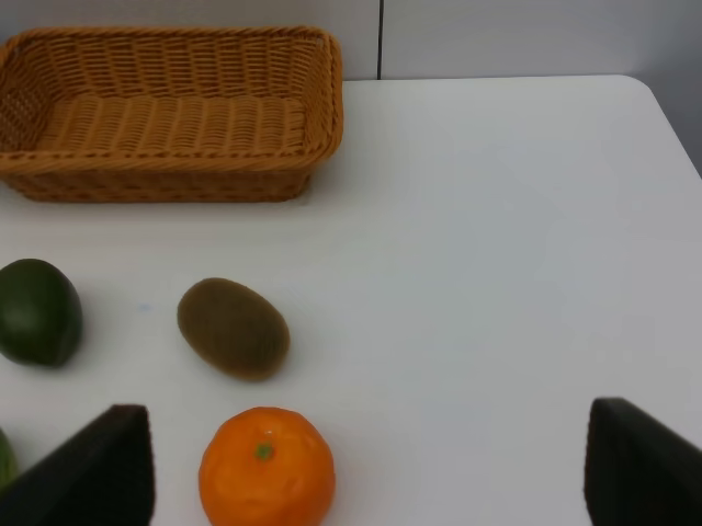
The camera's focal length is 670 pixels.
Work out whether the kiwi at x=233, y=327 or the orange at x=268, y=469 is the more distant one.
The kiwi
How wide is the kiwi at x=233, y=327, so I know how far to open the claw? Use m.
0.055 meters
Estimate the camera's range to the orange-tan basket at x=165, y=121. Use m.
0.617 meters
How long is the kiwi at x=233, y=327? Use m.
0.081 meters
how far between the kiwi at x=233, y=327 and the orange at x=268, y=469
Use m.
0.106 meters
